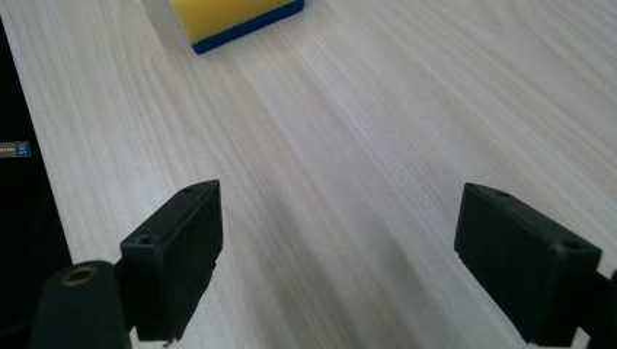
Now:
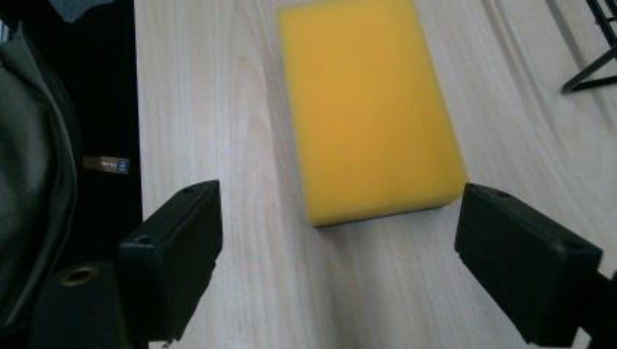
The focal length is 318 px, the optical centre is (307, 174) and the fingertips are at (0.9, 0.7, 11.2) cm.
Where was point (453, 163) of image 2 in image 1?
out of view
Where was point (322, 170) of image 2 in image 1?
out of view
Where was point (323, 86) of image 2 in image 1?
out of view
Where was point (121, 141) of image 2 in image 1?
[17, 129]
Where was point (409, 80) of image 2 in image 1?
out of view
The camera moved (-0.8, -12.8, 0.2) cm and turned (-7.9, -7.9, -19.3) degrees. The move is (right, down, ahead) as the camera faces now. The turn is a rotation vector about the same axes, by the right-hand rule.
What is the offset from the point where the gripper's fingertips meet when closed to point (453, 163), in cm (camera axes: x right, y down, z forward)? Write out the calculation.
Match in image 1: out of view, so can't triangulate
Depth by eye ≈ 13.2 cm
Right of the camera = (x - centre x) * depth / focal length = (453 - 307) * 13.2 / 318 = 6.1 cm
Down from the camera = (y - centre y) * depth / focal length = (163 - 174) * 13.2 / 318 = -0.5 cm
Offset = (right, down, depth) - fingertips = (6.1, -0.5, 13.2) - (0.9, 0.7, 11.2) = (5.2, -1.2, 2.0) cm
Between the fingers? no
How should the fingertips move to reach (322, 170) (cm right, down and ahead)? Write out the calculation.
Match in image 1: out of view, so can't triangulate
Depth by eye ≈ 13.5 cm
Right of the camera = (x - centre x) * depth / focal length = (322 - 307) * 13.5 / 318 = 0.6 cm
Down from the camera = (y - centre y) * depth / focal length = (170 - 174) * 13.5 / 318 = -0.2 cm
Offset = (right, down, depth) - fingertips = (0.6, -0.2, 13.5) - (0.9, 0.7, 11.2) = (-0.3, -0.9, 2.3) cm
Between the fingers? no
